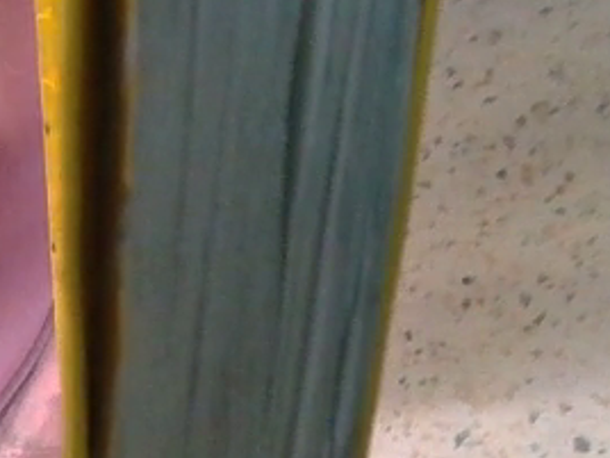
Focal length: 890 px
How far away from the viewer does pixel (x=94, y=281) sit in inches? Just the number.
2.0
How far away from the viewer does pixel (x=554, y=153) sit in inches? Just the number.
7.9
How far away from the viewer does pixel (x=597, y=456) sit in inches? Just the number.
7.8
How far away from the viewer does pixel (x=531, y=21) sit in inches? Just the number.
8.0
